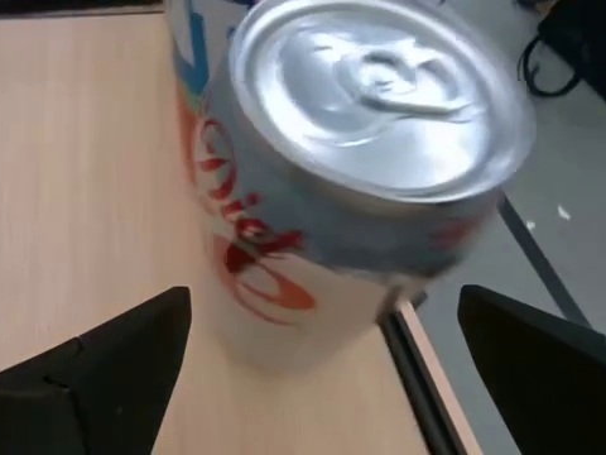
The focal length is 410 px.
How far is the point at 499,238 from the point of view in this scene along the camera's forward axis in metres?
1.38

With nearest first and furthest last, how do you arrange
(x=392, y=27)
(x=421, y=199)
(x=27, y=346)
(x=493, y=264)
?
(x=421, y=199)
(x=392, y=27)
(x=27, y=346)
(x=493, y=264)

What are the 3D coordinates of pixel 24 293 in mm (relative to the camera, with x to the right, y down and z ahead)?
(-115, 27, 164)

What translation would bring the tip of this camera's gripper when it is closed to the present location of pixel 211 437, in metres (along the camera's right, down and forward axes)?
(-0.042, 0.060, 0.043)

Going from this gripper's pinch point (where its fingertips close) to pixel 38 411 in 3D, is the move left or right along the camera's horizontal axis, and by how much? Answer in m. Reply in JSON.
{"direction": "left", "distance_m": 0.041}

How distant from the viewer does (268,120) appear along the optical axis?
74mm

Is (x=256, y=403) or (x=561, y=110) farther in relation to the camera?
(x=561, y=110)

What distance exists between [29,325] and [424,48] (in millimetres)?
171

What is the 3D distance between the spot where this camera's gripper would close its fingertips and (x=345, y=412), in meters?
0.08

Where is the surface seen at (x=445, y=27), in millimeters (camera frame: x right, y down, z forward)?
(32, -45, 92)

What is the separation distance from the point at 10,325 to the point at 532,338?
7.04 inches

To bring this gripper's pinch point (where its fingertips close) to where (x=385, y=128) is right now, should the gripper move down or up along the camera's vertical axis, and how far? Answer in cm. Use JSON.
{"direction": "up", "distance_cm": 3.8}

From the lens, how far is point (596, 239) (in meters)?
1.45

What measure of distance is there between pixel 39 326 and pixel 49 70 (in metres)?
0.14

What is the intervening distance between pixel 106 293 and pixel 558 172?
5.820 ft

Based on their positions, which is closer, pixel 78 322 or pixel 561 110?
pixel 78 322

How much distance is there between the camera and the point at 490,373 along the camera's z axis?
9.3 cm

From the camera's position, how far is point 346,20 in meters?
0.09

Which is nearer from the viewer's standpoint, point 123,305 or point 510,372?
point 510,372

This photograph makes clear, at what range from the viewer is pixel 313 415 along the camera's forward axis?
0.16 m

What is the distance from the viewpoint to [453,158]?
76mm

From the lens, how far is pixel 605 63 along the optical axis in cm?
177.3

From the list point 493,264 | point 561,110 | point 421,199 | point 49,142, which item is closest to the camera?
point 421,199

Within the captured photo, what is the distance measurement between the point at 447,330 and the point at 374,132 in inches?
49.05

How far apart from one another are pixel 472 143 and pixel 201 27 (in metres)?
0.08

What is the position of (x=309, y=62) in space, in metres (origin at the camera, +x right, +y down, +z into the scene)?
(0.001, -0.032, 0.080)

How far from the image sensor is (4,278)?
165 millimetres
